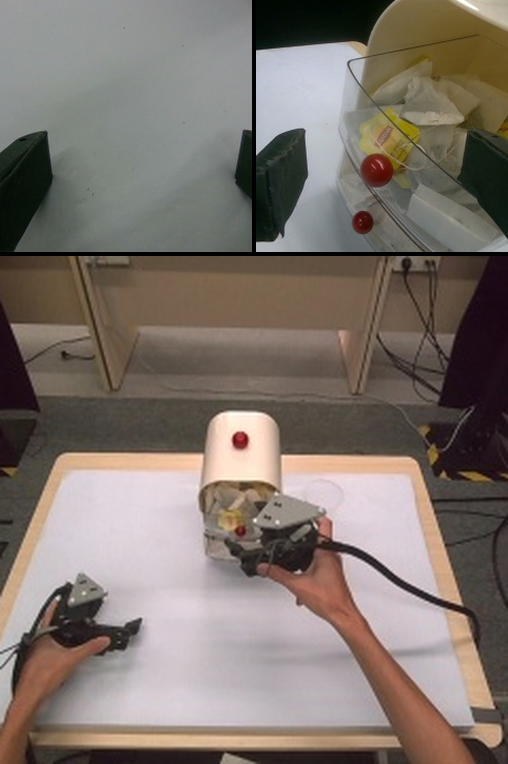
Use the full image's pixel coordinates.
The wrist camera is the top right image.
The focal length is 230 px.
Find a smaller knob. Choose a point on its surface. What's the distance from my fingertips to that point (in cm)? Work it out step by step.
Where the fingertips would meet: at (381, 139), depth ≈ 11.2 cm
Smaller knob: at (363, 222), depth ≈ 17.7 cm
Ahead = object depth - fingertip depth = 17.7 - 11.2 = 6.5 cm
Right of the fingertips ≈ -0.9 cm
Down from the fingertips ≈ 6.7 cm
Straight-line distance = √(ahead² + right² + down²) = √(6.5² + (-0.9)² + 6.7²) = 9.4 cm
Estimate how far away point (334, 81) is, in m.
0.410
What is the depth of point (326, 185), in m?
0.259
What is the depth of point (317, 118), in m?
0.334
